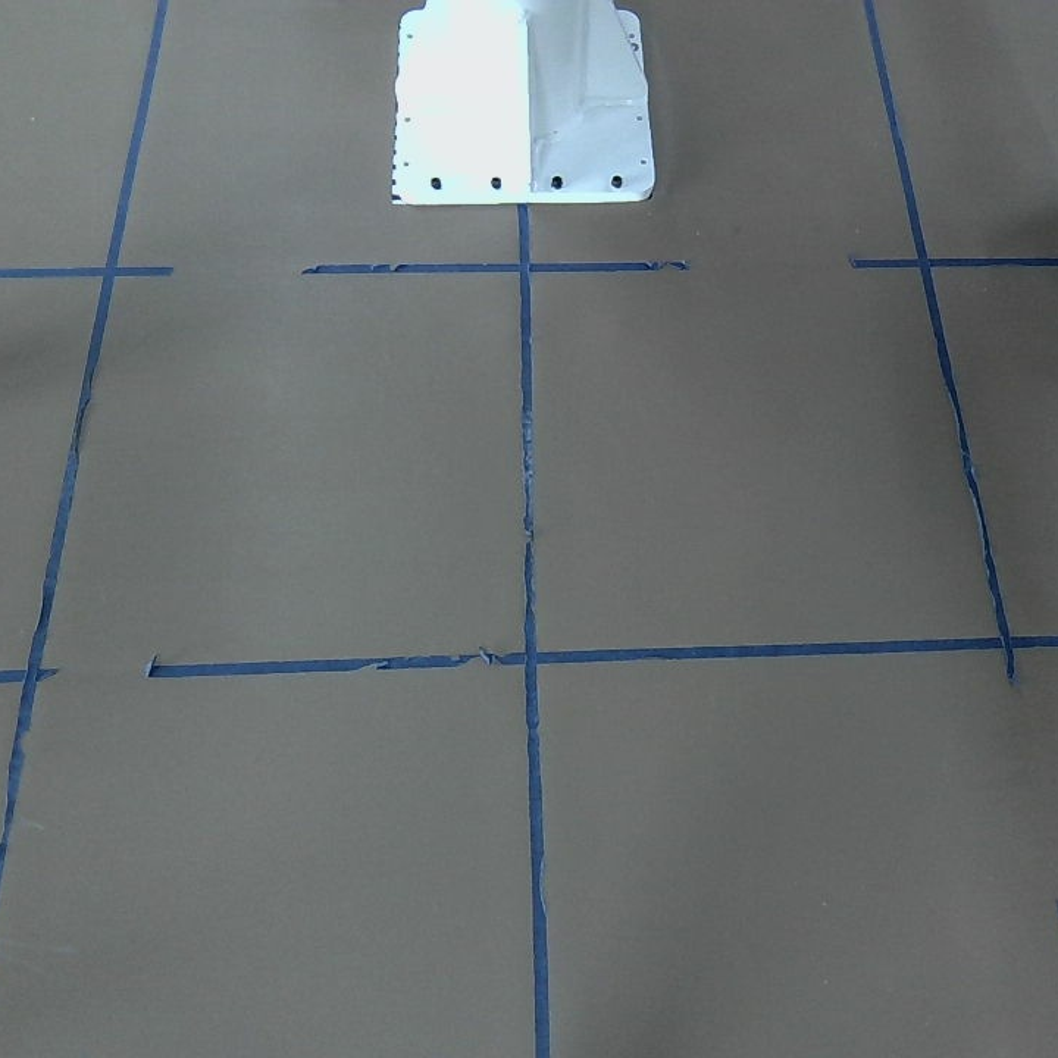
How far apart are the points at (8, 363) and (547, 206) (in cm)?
52.5
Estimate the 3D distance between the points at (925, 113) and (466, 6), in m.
0.512
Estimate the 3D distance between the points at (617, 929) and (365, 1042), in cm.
19.4
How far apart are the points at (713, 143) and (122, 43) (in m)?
0.641
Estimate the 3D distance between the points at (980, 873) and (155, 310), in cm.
87.1
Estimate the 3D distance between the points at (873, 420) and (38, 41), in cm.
96.0
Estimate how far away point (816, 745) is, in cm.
81.6
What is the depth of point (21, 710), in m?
0.803
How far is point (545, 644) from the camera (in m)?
0.840
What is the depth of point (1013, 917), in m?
0.761
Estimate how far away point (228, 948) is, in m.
0.738
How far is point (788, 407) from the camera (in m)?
0.946
